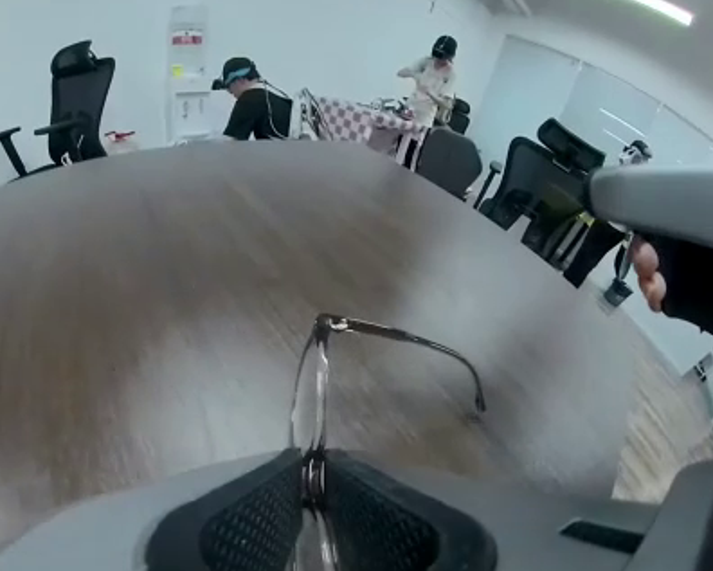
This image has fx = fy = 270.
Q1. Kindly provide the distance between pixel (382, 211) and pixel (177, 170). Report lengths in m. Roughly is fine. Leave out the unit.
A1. 0.33

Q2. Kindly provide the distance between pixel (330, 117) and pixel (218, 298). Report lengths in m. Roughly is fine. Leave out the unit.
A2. 2.25

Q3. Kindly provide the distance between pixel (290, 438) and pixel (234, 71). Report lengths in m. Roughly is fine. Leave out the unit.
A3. 1.77

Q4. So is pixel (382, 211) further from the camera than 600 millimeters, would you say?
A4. No.

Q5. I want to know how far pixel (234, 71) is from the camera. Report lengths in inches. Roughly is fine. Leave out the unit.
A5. 48

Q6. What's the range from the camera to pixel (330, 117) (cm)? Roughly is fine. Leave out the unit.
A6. 201

